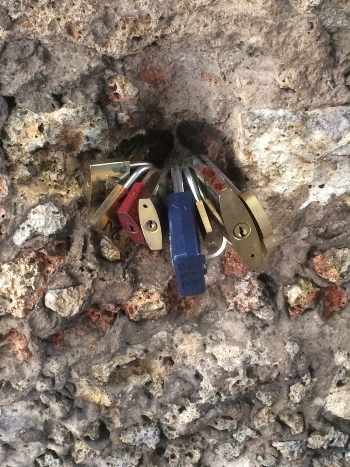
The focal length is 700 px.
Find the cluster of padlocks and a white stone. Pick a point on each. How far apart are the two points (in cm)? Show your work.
Cluster of padlocks: at (177, 214), depth ~ 44.2 cm
White stone: at (40, 222), depth ~ 46.9 cm
Gap in the image plane ~ 9.2 cm
Depth gap = 46.9 - 44.2 = 2.7 cm
Distance = sqrt(gap in the image plane**2 + depth gap**2) = sqrt(9.2**2 + 2.7**2) = 9.6 cm
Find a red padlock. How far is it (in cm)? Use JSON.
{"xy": [133, 206], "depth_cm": 44.5}
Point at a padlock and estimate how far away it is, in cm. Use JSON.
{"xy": [185, 239], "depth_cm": 43.4}
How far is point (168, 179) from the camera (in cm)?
48.4
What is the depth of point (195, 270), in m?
0.44
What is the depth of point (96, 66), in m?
0.45
